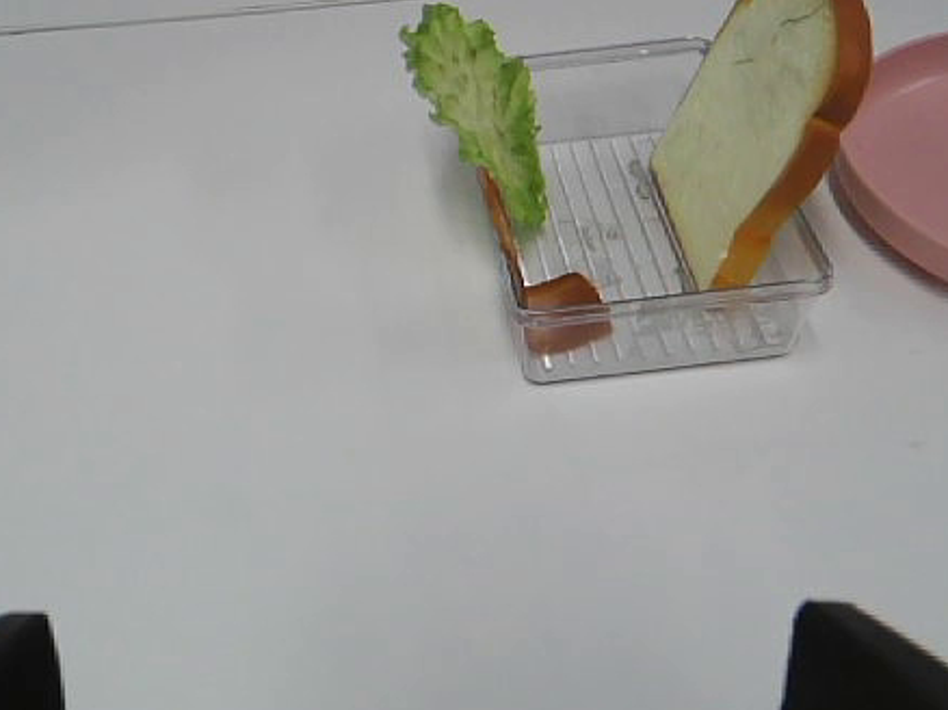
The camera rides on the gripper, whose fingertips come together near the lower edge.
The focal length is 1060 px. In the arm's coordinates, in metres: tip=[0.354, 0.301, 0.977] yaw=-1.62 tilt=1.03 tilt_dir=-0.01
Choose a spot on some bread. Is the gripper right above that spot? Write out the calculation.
Bread: pixel (749, 143)
Spot straight below the gripper: below the image
Error right in the image ≈ 0.140 m
Error up in the image ≈ 0.331 m
Image right, in the arm's axes = (cos(yaw), sin(yaw)) = (cos(-1.62), sin(-1.62)) = (-0.049, -0.999)
Image up, in the arm's axes = (-sin(yaw), cos(yaw)) = (0.999, -0.049)
Move = error right × image right + error up × image up = 0.140 × (-0.049, -0.999) + 0.331 × (0.999, -0.049) = (0.324, -0.156) m
Target = tip + move = (0.354, 0.301) + (0.324, -0.156) = (0.678, 0.145) m
Distance to move = √(0.324² + (-0.156)²) = 0.360 m
Lined up (within 0.02 m)? 0.360 ≥ 0.02, so no
